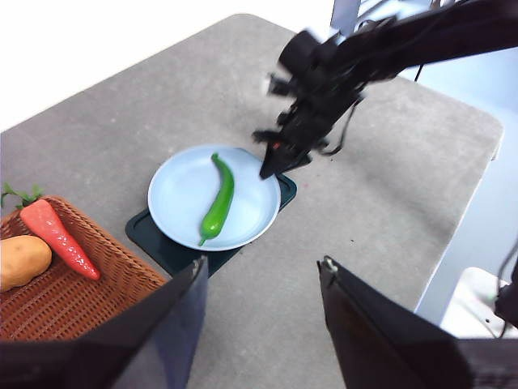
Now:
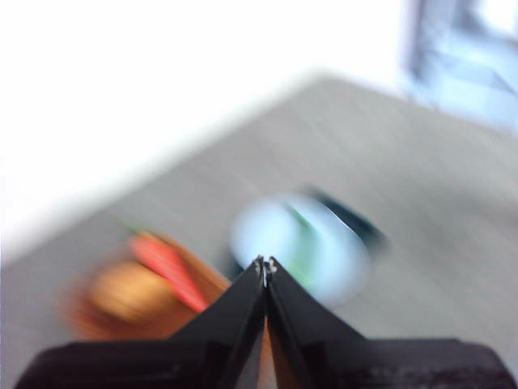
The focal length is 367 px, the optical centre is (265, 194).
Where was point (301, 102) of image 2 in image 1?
[220, 45]
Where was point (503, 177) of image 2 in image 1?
[415, 131]
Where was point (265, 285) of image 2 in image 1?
on the gripper
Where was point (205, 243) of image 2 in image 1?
[108, 204]
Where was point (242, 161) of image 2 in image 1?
[152, 110]
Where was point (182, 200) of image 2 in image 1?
[80, 154]
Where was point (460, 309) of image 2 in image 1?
[370, 262]
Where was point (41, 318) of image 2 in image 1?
out of view
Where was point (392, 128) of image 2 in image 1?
hidden
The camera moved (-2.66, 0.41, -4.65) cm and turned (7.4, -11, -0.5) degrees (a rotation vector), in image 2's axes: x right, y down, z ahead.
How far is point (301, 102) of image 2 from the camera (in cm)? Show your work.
Match in image 1: (220, 45)
Lens distortion: small
Without the rotation = (220, 45) rotated by (-7.4, 11, 0.5) degrees = (292, 98)
Parallax in x = 292 - 301 = -9 px, too small to triangulate
Estimated depth ~ 103.6 cm
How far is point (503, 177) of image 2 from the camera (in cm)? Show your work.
Match in image 1: (415, 131)
Lens distortion: small
Without the rotation = (415, 131) rotated by (-7.4, 11, 0.5) degrees = (503, 177)
Parallax in x = 503 - 503 = 0 px, too small to triangulate
Estimated depth ~ 76.4 cm
